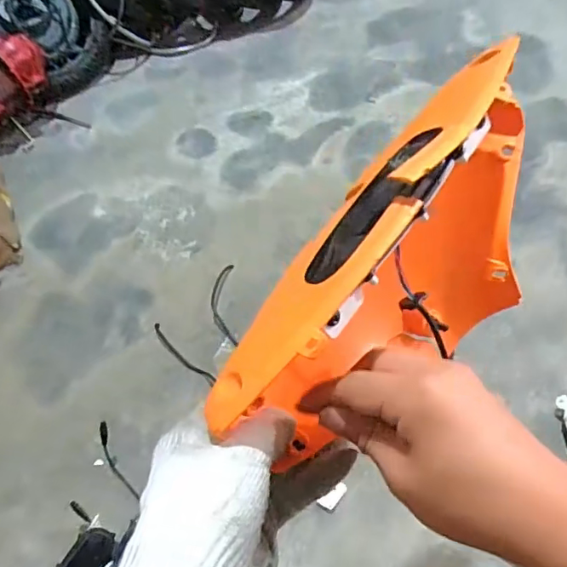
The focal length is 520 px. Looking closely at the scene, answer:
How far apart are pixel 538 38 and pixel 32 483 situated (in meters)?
1.424

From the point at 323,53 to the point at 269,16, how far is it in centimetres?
31.0

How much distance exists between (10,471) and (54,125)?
0.824 metres

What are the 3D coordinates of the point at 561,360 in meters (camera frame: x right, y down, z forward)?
(0.458, 0.126, 0.813)

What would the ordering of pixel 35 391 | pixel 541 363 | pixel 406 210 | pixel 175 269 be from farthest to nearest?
pixel 175 269, pixel 35 391, pixel 541 363, pixel 406 210

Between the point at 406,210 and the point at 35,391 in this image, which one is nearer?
the point at 406,210

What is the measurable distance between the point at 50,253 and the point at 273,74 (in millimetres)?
679

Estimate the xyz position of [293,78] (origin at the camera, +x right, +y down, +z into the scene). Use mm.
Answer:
(29, -485, 1323)

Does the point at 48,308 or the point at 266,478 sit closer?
the point at 266,478

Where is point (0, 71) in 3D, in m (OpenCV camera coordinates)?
(-0.600, -0.445, 1.233)

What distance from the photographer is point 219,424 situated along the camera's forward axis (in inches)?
10.25

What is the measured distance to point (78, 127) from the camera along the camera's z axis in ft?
4.381

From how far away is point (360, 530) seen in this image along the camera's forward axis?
2.282 feet

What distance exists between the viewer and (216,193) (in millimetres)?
1144

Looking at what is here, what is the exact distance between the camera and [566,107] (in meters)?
1.173

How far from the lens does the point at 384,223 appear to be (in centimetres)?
26.5

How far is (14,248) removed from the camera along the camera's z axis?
3.597ft

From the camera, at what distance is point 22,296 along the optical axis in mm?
1026

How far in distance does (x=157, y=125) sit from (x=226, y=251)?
16.50 inches

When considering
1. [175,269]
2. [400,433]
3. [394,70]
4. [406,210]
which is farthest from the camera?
[394,70]

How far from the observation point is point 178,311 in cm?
99.4

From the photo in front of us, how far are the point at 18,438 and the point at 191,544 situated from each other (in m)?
0.777
